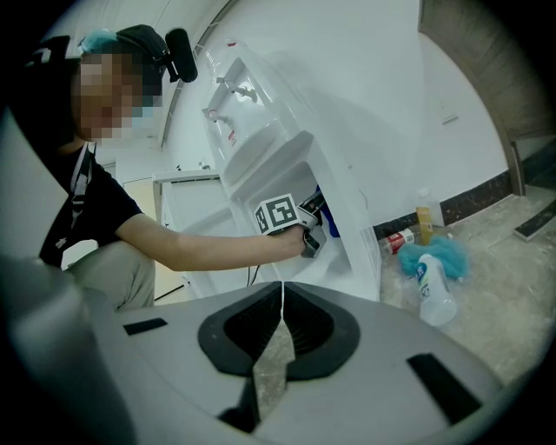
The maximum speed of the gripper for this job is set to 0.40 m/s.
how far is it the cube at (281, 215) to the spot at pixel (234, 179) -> My estimate is 17 cm.
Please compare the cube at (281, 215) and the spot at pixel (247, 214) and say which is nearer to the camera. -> I'd say the cube at (281, 215).
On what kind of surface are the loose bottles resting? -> The loose bottles are resting on a greyish floor beside a white wall with a dark skirting.
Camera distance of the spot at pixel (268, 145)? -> Maybe 24 cm.
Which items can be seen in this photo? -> The photo shows a person wearing a head-mounted device, a hand-held device with a black-and-white marker, a white fixture with shelves, several bottles or containers, and a blue mesh-like item.
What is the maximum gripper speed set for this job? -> 0.40 m/s
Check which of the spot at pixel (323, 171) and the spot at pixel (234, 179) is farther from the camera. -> I think the spot at pixel (234, 179).
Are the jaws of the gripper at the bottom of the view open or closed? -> The tips of the gripper's jaws appear to be together, so it appears closed.
